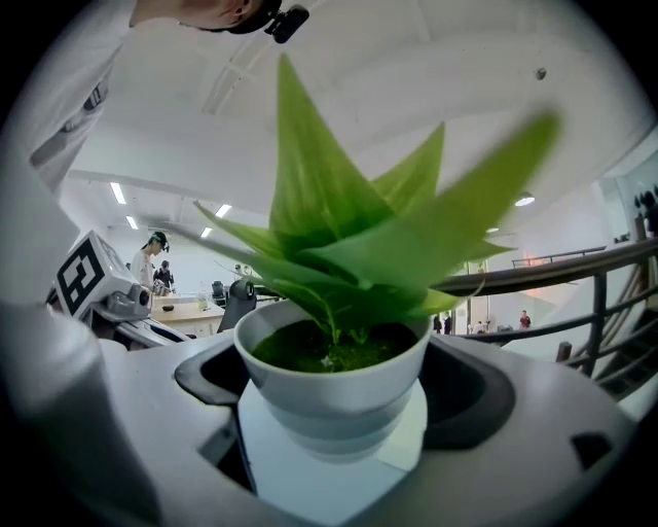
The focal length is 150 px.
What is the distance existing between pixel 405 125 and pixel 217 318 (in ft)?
13.071

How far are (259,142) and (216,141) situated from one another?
0.745 m

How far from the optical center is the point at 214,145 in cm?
151.2

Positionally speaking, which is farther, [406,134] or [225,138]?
[406,134]

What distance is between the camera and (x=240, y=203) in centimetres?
193.2

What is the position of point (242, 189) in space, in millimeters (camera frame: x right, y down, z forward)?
(-1329, -1001, 1945)

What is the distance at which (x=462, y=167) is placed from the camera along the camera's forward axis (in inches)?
113.56

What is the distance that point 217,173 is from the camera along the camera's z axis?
5.314 feet

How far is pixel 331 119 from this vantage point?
2148 millimetres

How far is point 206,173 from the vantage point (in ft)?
4.896

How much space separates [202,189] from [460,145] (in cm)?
470.2

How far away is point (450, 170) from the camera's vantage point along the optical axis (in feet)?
10.096

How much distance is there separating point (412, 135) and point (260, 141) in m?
2.844

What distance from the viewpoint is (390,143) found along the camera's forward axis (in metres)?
2.660

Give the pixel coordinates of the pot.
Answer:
(331,384)

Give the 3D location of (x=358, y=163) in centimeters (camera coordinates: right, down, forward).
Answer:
(57.4, -224.7, 327.2)
